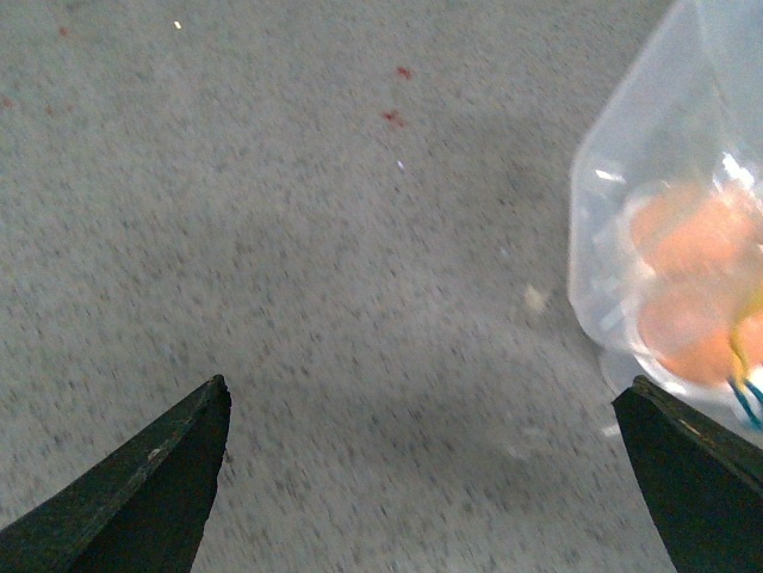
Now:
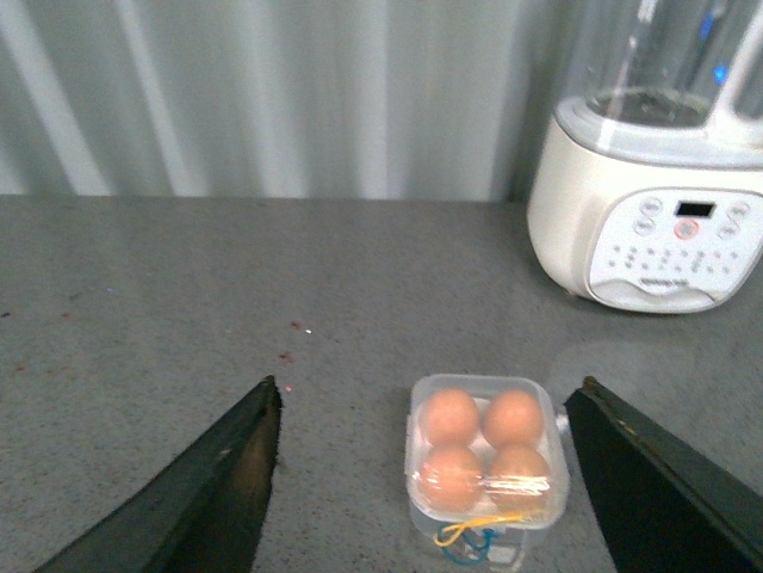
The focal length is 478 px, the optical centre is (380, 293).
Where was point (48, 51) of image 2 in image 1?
out of view
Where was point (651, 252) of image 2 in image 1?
out of view
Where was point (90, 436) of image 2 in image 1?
[118, 208]
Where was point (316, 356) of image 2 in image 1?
[440, 121]
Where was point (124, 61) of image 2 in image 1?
out of view
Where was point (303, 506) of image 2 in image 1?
[437, 341]
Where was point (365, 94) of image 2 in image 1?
out of view
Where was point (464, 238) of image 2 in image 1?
out of view
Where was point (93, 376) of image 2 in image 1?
[116, 124]
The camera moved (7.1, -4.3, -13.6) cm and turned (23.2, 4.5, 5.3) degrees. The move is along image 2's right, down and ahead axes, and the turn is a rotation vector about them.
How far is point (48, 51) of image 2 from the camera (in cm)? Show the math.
Match in image 1: out of view, so can't triangulate
Estimated depth: about 61.0 cm
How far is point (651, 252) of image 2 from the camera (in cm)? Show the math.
Match in image 1: out of view, so can't triangulate
Estimated depth: about 45.1 cm
